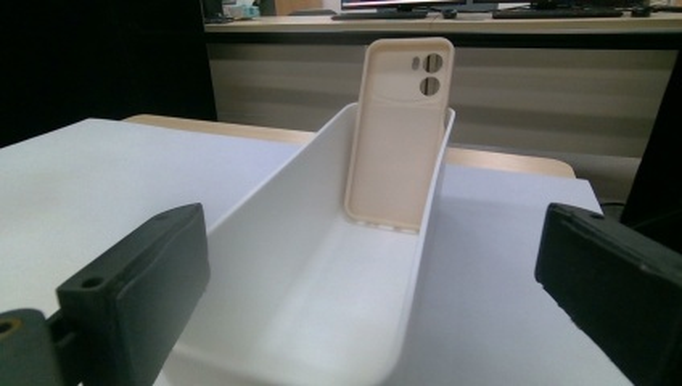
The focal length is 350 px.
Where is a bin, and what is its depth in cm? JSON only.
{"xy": [266, 224], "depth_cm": 20.5}
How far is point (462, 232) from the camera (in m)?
0.311
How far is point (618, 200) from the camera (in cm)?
157.9
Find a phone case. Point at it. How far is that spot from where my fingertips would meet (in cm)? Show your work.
Where the fingertips would meet: pixel (368, 212), depth ≈ 11.2 cm
Phone case: pixel (398, 137), depth ≈ 32.0 cm
Forward = object depth - fingertip depth = 32.0 - 11.2 = 20.8 cm
Right of the fingertips ≈ 4.4 cm
Down from the fingertips ≈ -5.7 cm
Total distance = √(forward² + right² + down²) = √(20.8² + 4.4² + (-5.7)²) = 22.0 cm
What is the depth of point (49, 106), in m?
1.070
